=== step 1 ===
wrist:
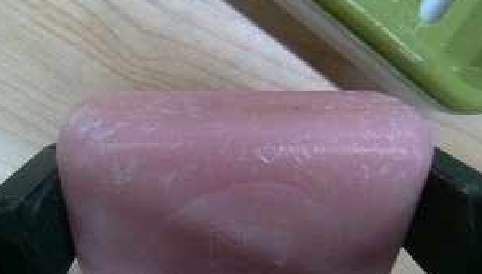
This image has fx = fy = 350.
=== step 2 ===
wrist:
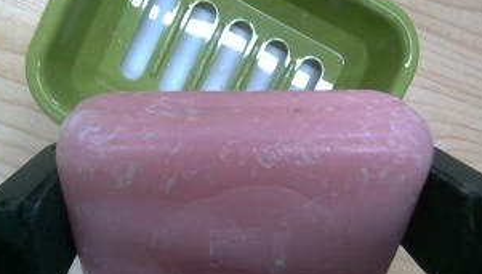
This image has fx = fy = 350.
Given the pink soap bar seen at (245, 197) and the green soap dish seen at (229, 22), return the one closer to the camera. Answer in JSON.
{"value": "pink soap bar"}

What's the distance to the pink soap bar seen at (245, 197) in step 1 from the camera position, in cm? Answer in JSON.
{"value_cm": 6.4}

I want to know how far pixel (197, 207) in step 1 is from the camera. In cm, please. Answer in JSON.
{"value_cm": 6.4}

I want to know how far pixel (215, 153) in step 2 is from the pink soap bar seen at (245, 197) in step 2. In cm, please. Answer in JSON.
{"value_cm": 1.1}

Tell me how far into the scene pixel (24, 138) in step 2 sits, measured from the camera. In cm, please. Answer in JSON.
{"value_cm": 14.7}

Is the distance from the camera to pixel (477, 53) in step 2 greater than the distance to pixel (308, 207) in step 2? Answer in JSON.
{"value": true}

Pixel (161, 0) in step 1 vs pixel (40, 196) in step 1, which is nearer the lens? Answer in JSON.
{"value": "pixel (40, 196) in step 1"}

